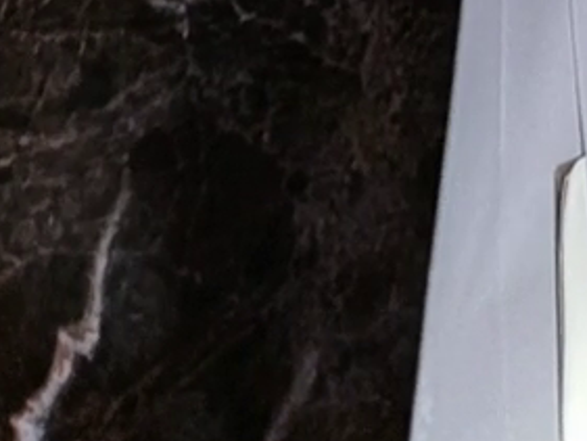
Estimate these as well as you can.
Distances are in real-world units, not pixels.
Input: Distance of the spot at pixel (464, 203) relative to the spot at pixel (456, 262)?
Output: About 0.9 centimeters
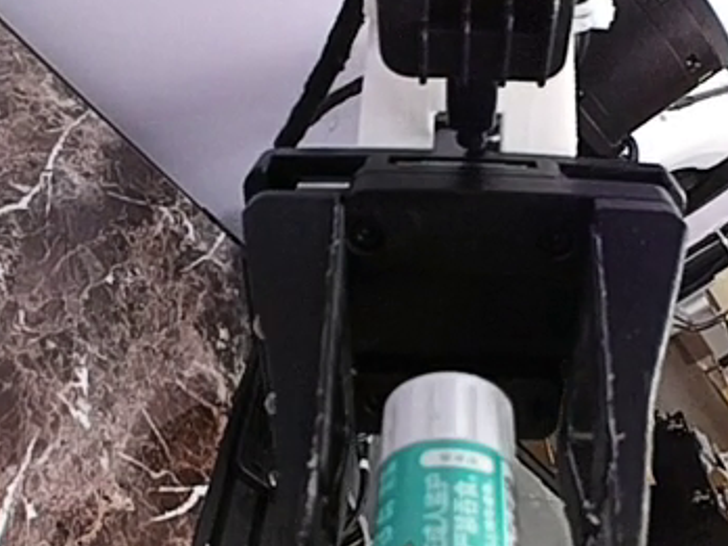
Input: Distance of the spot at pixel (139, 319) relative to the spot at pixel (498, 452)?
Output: About 43.4 centimeters
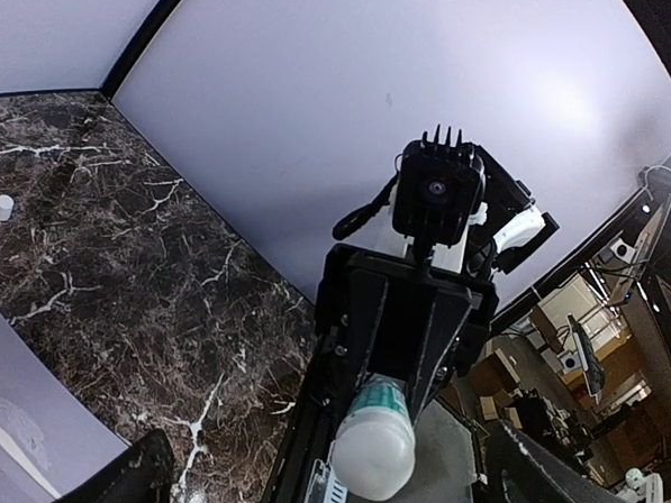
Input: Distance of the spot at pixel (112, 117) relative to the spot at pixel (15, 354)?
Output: About 57.0 centimeters
